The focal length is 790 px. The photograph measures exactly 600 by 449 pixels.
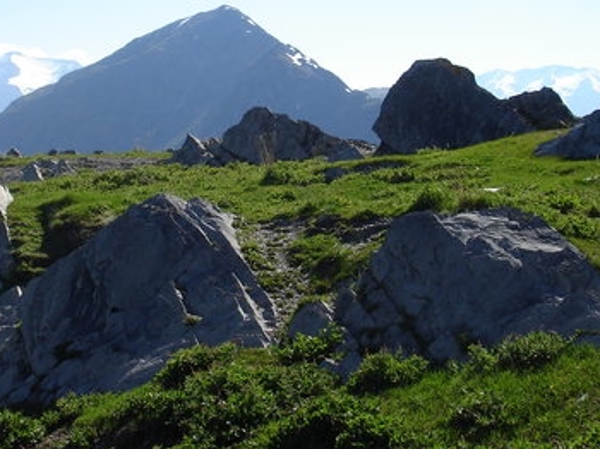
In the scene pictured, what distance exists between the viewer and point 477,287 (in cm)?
1970

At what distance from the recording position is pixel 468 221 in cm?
2180

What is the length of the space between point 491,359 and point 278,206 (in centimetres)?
1613

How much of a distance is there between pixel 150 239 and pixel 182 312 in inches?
128

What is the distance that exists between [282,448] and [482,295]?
637 cm

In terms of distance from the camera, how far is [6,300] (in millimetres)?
28789

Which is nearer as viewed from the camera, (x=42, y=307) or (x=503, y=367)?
(x=503, y=367)

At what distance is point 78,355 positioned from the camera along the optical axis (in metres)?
23.3

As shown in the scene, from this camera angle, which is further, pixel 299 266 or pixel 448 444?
pixel 299 266

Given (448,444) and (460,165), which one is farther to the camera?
(460,165)

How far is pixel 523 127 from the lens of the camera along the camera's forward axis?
5175 cm

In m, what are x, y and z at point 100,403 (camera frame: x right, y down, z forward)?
(-5.19, 4.62, 20.52)

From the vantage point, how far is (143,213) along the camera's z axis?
85.6ft

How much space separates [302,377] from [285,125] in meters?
45.4

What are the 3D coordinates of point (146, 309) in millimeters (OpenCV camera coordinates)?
(-4638, 2543, 23791)

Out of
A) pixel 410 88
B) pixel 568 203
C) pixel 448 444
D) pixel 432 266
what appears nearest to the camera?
pixel 448 444

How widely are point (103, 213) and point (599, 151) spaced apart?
2104cm

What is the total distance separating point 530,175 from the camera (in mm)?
31877

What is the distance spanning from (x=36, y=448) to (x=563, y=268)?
1336cm

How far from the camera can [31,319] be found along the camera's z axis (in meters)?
25.1

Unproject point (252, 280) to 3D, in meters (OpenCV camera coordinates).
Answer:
(-1.47, 1.67, 24.26)

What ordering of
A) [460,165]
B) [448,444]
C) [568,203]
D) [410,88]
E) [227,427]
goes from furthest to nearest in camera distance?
[410,88] → [460,165] → [568,203] → [227,427] → [448,444]

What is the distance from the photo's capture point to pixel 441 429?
15340mm
